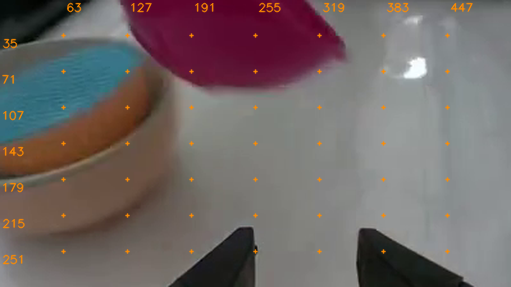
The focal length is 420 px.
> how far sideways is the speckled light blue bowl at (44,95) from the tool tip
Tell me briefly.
160mm to the left, more or less.
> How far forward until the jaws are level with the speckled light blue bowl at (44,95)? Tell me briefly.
169mm or so.
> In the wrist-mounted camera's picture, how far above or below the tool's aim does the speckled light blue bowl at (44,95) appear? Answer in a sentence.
Offset is 15mm up.
